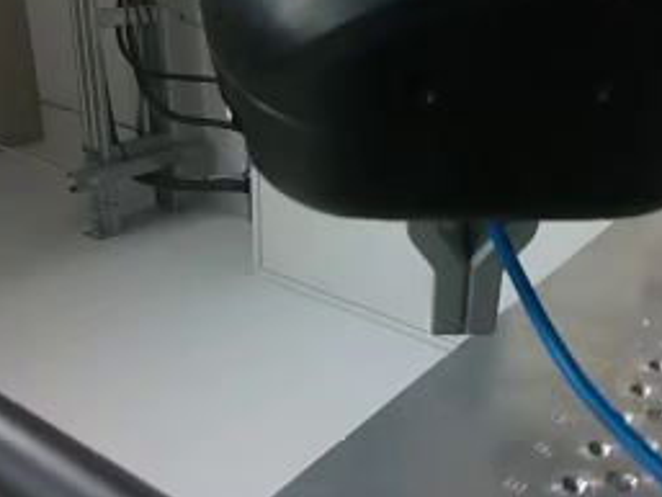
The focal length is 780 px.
What is the distance between the camera and the spot at (403, 439)?
A) 0.2 m
B) 0.9 m
C) 0.4 m

A)

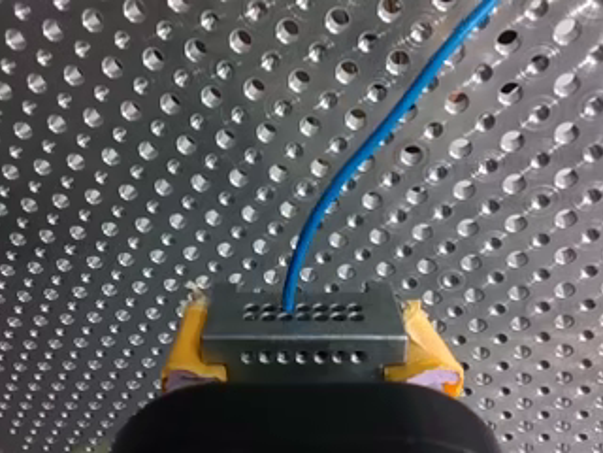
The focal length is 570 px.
What is the distance between the camera and the spot at (283, 174)?
A) 0.3 m
B) 0.1 m

A)

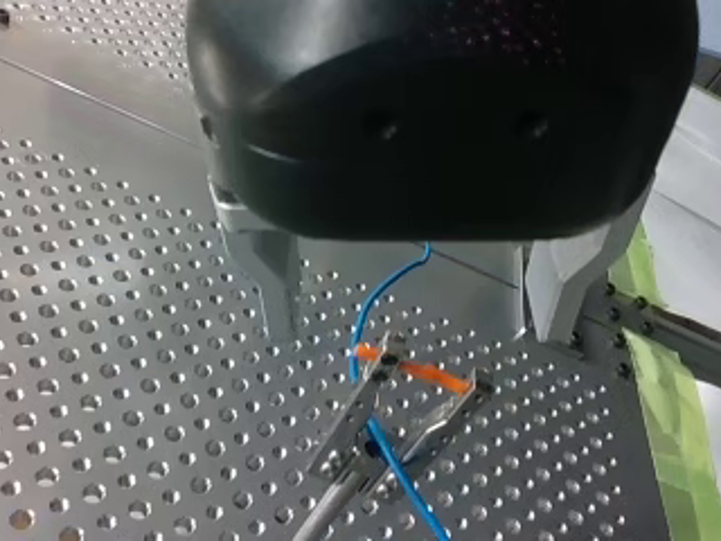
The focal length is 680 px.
What is the distance between the camera and the spot at (147, 370)?
A) 0.2 m
B) 0.1 m
C) 0.3 m

C)

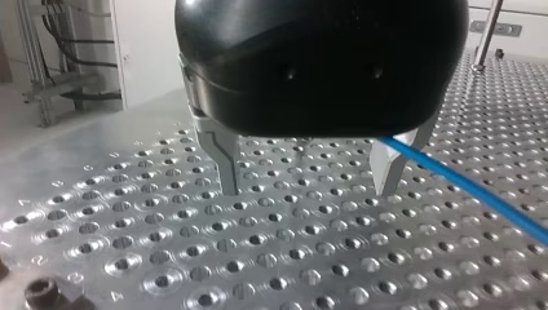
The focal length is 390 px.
What is the distance between the camera and the spot at (66, 235)? Round it.

0.2 m.

